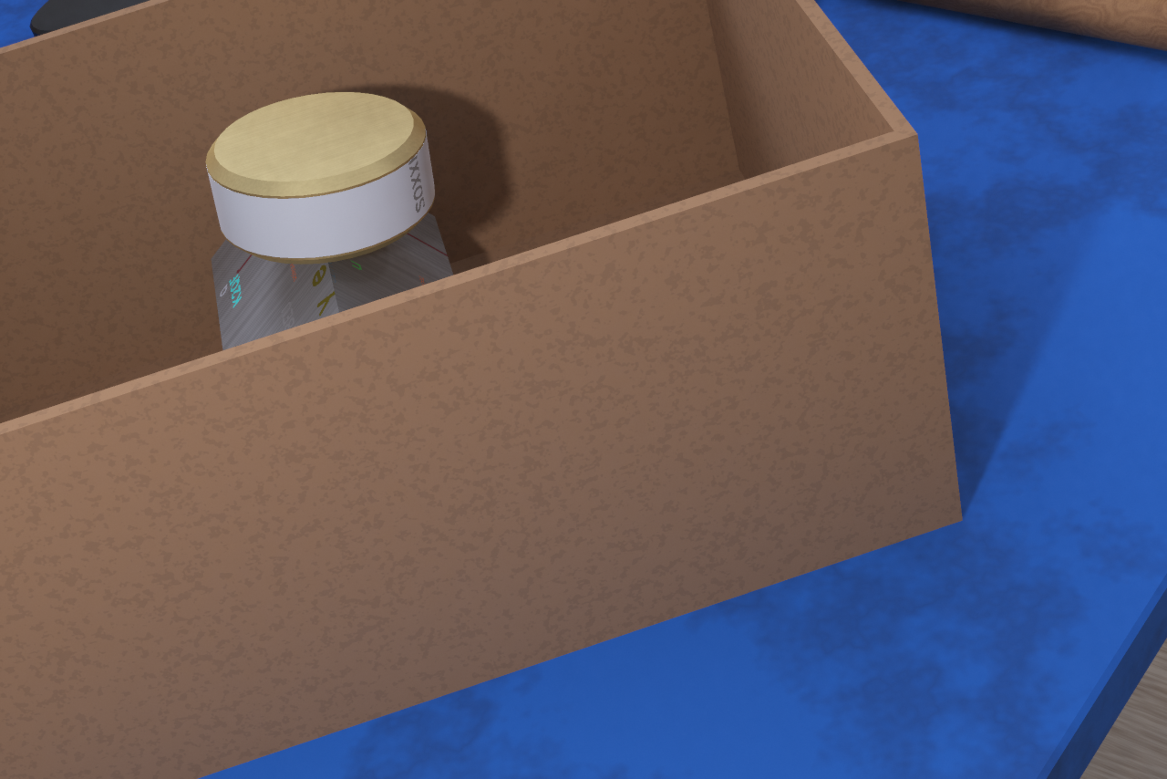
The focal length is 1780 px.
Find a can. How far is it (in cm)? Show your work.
Pixel: (321, 177)
Edges: (214, 199), (429, 156)
Size in pixels = sqrt((429 - 214)^2 + (199 - 156)^2) = 219 px
Actual size ≈ 8.2 cm
Distance = focal length * actual size / size in pixels = 1780 * 8.2 / 219 = 66.6 cm
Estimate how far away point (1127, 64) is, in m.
0.84
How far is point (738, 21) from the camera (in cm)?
73.0
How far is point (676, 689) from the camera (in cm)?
62.0
